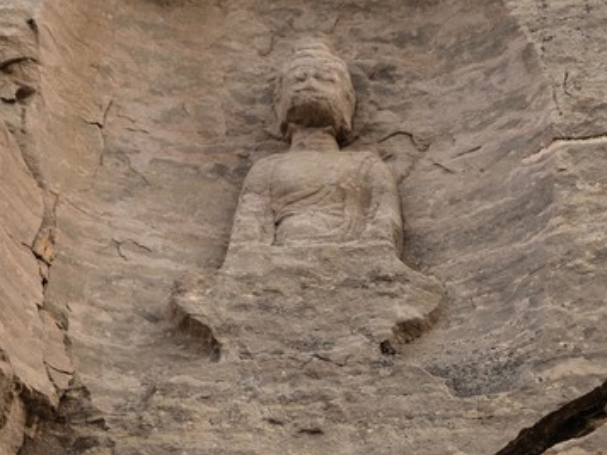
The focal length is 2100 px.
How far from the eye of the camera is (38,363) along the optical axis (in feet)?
22.2

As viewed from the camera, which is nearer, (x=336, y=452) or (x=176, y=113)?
(x=336, y=452)

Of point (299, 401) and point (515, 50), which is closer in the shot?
point (299, 401)

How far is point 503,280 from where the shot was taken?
715cm

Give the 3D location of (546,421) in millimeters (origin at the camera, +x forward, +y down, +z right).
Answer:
(6494, 601, 751)

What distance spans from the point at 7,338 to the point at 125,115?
1619 mm

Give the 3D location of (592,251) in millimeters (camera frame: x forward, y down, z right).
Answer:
(6952, 79, 957)

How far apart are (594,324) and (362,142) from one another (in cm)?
167

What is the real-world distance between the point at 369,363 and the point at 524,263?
27.1 inches

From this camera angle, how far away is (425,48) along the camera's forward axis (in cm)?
838

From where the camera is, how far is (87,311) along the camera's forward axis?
7.19 meters

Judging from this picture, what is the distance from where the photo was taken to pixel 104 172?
775 centimetres

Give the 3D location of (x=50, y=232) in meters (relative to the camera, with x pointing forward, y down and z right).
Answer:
(7.28, 0.02, -0.88)

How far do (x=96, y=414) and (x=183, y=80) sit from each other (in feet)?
6.26

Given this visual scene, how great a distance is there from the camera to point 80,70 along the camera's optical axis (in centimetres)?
799

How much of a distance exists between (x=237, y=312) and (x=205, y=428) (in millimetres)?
516

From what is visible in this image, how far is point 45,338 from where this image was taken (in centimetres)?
691

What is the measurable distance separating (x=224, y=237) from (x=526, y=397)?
1.54 metres

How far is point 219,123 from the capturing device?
813cm

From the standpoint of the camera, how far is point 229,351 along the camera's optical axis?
22.7 feet

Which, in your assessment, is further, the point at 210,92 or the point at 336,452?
the point at 210,92
